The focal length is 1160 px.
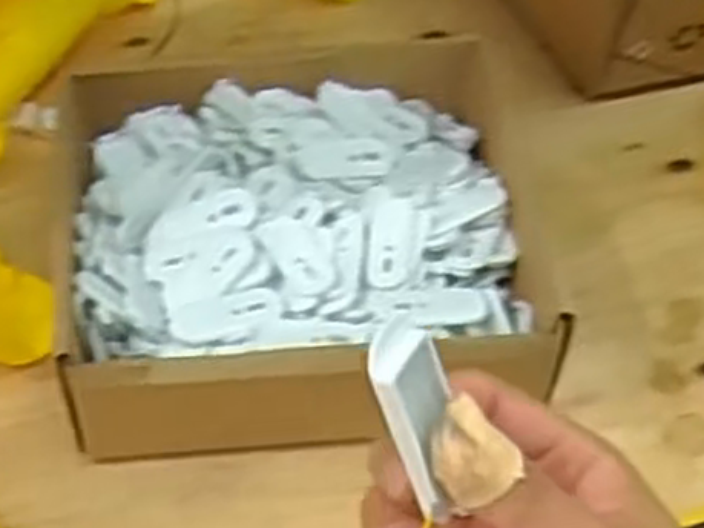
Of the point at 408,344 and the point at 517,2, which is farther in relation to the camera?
the point at 517,2

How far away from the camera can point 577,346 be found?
53.2 cm

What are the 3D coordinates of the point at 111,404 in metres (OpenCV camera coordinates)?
(-0.096, 0.056, 0.452)

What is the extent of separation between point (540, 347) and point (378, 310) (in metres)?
0.069

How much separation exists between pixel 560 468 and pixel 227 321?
19.2 cm

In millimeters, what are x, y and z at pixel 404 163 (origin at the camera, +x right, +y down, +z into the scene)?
(24, -48, 566)

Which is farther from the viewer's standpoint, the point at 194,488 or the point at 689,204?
the point at 689,204

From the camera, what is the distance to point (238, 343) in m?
0.477

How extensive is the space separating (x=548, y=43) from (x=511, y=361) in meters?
0.281

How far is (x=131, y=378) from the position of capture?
0.448 metres

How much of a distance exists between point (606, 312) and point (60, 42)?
34.1 centimetres

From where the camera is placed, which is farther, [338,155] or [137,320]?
[338,155]

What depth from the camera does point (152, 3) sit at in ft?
2.381

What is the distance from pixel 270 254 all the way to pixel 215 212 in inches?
1.29

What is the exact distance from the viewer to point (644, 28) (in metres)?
0.628

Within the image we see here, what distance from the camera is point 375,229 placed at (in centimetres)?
52.2

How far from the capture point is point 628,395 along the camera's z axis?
1.696 feet

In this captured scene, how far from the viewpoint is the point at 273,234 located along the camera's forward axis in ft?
1.696

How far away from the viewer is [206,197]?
20.68 inches

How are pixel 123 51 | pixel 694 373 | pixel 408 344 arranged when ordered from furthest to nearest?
1. pixel 123 51
2. pixel 694 373
3. pixel 408 344

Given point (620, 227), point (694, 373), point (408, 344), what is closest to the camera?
point (408, 344)

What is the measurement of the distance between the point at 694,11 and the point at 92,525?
0.402 meters

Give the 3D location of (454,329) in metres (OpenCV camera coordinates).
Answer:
(0.043, 0.028, 0.496)
